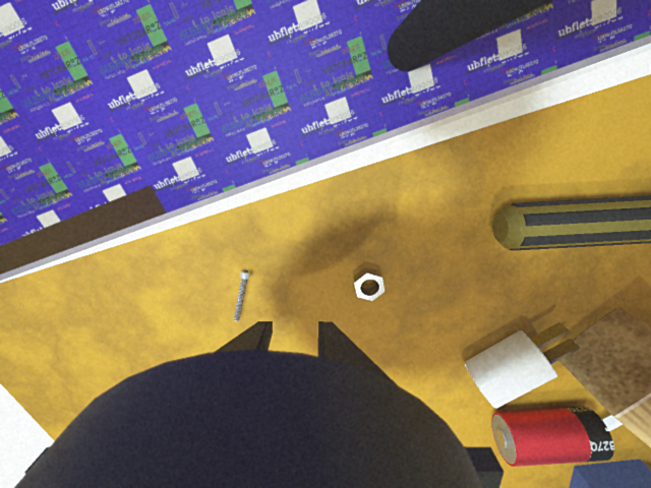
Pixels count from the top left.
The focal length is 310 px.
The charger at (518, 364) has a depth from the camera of 14.9 centimetres.
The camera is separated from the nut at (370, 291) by 15.0 centimetres.
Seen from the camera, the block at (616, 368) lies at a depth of 14.3 centimetres.
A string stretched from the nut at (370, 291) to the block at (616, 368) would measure 11.7 centimetres.
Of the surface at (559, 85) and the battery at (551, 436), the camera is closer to the surface at (559, 85).
